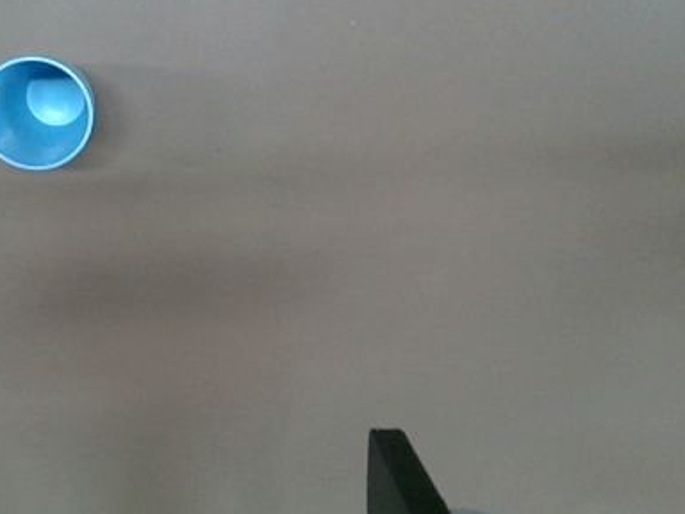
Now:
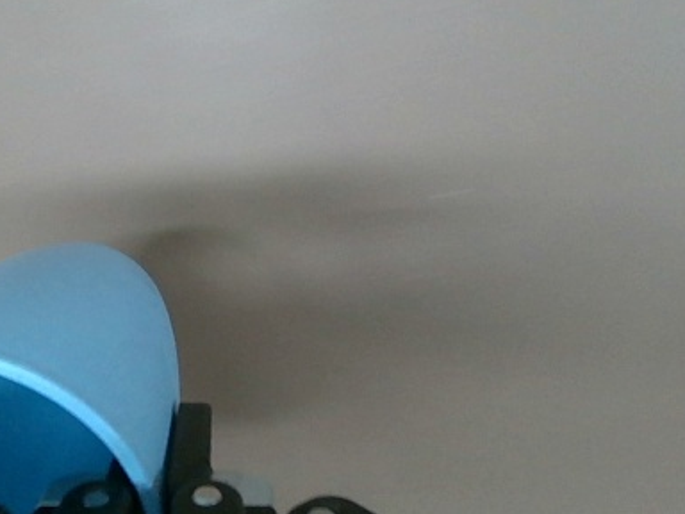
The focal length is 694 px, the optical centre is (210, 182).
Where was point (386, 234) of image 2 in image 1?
[308, 27]
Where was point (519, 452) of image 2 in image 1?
[367, 153]
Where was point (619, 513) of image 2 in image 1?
[414, 189]
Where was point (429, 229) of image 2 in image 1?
[330, 26]
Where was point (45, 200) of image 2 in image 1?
out of view
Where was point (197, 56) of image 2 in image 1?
out of view
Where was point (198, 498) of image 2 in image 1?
on the gripper
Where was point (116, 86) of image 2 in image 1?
out of view
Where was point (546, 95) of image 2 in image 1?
out of view
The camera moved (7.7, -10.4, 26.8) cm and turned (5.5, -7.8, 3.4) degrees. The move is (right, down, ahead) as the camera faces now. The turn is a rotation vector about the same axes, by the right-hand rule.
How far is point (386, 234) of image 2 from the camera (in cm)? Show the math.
In image 1: (308, 27)
Lens distortion: small
With the camera's turn undone = (308, 27) rotated by (-5.5, 7.8, -3.4) degrees = (397, 84)
Shift in y = 84 - 234 = -150 px
Pixels from centre = 84 - 182 = -98 px
Depth = (focal length * move down - pixels from centre * move ahead) / shift = (694 * (-10.4) - (-98) * 26.8) / (-150) = (-7217.6 - (-2626.4)) / (-150) = -4591.2 / (-150) = 30.6 cm
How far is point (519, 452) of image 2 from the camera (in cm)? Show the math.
In image 1: (367, 153)
Lens distortion: small
With the camera's turn undone = (367, 153) rotated by (-5.5, 7.8, -3.4) degrees = (470, 207)
Shift in y = 207 - 452 = -245 px
Pixels from centre = 207 - 182 = 25 px
Depth = (focal length * move down - pixels from centre * move ahead) / shift = (694 * (-10.4) - 25 * 26.8) / (-245) = (-7217.6 - 670) / (-245) = -7887.6 / (-245) = 32.2 cm
